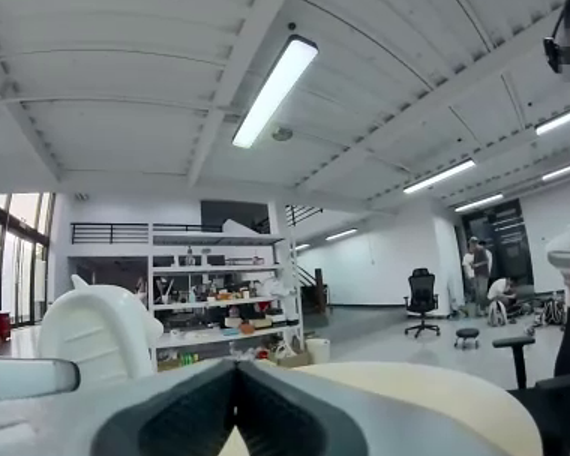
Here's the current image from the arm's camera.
**Question:** What's the depth of the spot at (47,258) in this frame (metres)?
**Answer:** 4.38 m.

**Question:** What's the depth of the spot at (195,108) in this frame (metres)?
**Answer:** 2.00 m.

**Question:** What's the depth of the spot at (273,149) in this frame (metres)?
**Answer:** 2.95 m.

